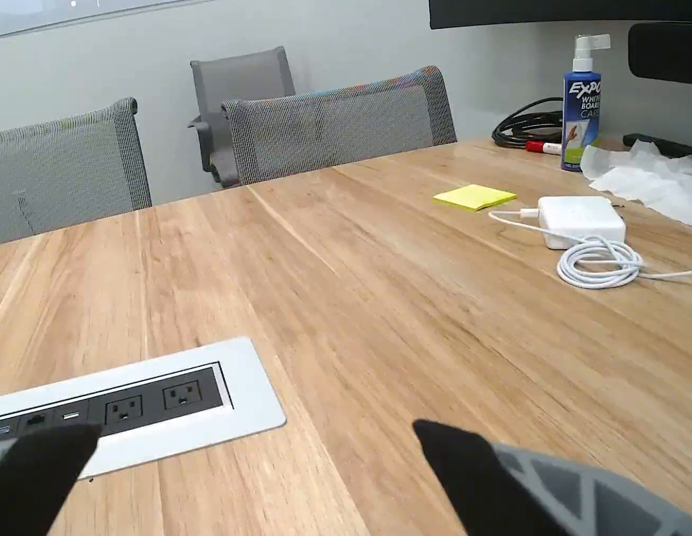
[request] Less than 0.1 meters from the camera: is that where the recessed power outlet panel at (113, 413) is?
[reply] No.
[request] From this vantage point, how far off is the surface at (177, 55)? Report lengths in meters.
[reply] 2.325 meters.
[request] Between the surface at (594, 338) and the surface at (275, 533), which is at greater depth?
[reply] The surface at (594, 338).
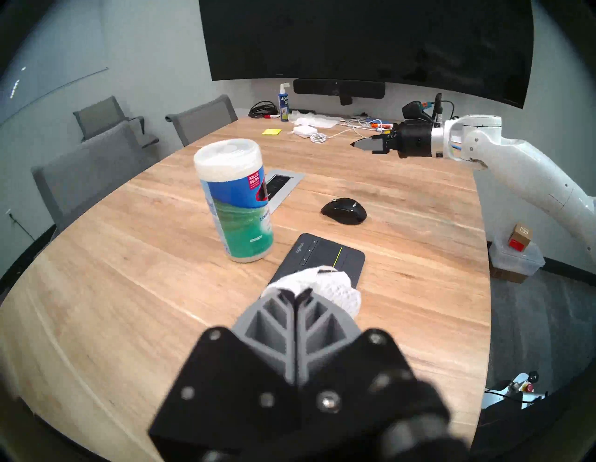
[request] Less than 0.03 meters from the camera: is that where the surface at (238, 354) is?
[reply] No.
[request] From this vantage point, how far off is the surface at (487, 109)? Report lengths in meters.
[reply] 0.911 meters.
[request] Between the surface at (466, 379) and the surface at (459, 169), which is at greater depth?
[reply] The surface at (459, 169).
